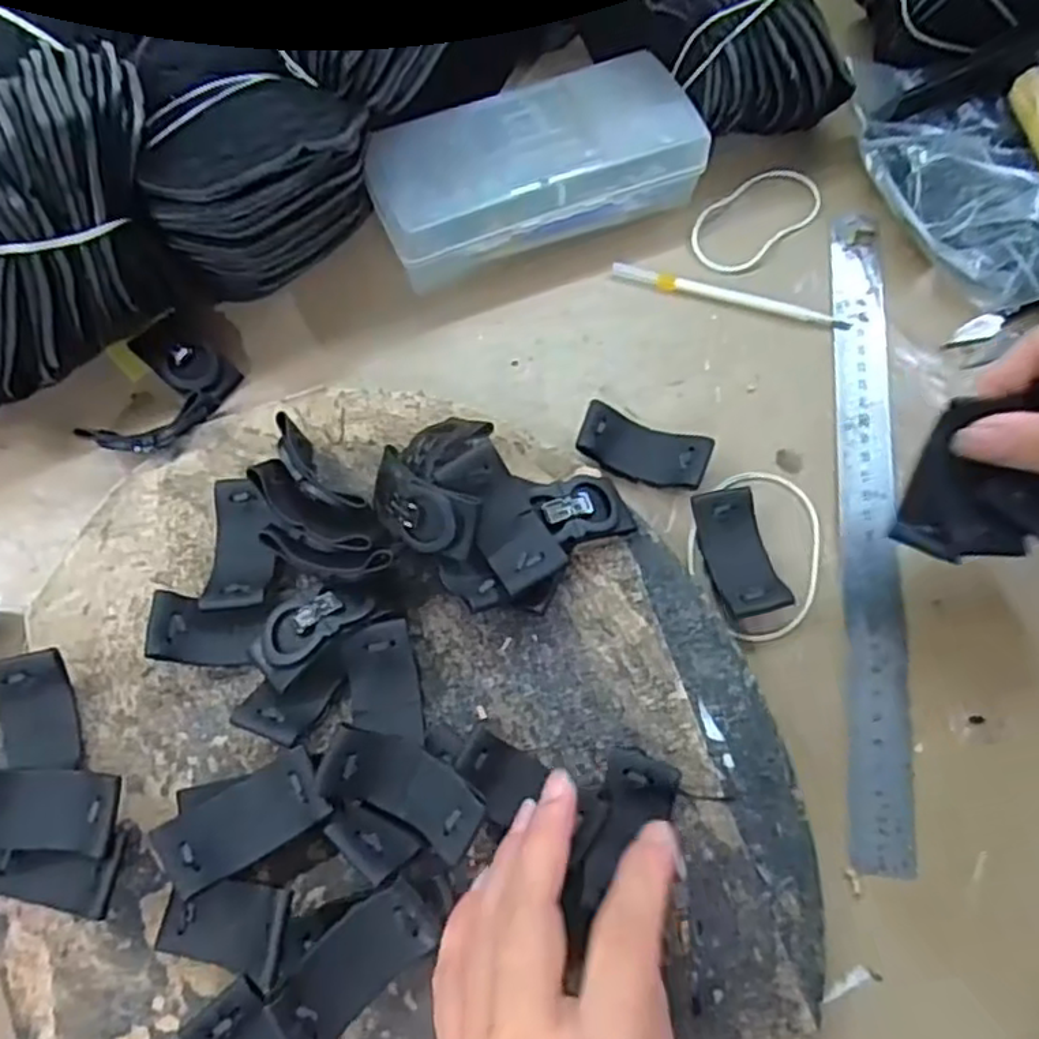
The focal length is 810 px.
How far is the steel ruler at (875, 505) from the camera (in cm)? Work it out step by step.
Endpoints: (862, 215), (883, 879)
Physical size ≈ 29.6 cm
Size in pixels = sqrt((883 - 862)^2 + (879 - 215)^2) = 664 px
Depth = focal length * physical size / size in pixels = 810 * 29.6 / 664 = 36.1 cm
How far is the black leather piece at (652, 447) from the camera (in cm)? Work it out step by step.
Endpoints: (580, 429), (705, 471)
Physical size ≈ 6.0 cm
Size in pixels = sqrt((705 - 580)^2 + (471 - 429)^2) = 132 px
Depth = focal length * physical size / size in pixels = 810 * 6.0 / 132 = 36.8 cm
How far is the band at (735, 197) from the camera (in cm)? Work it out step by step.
Endpoints: (699, 263), (807, 176)
Physical size ≈ 7.3 cm
Size in pixels = sqrt((807 - 699)^2 + (263 - 176)^2) = 139 px
Depth = focal length * physical size / size in pixels = 810 * 7.3 / 139 = 42.5 cm
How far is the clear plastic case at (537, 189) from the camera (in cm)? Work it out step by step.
Endpoints: (379, 220), (697, 112)
Physical size ≈ 17.1 cm
Size in pixels = sqrt((697 - 379)^2 + (220 - 112)^2) = 336 px
Depth = focal length * physical size / size in pixels = 810 * 17.1 / 336 = 41.2 cm
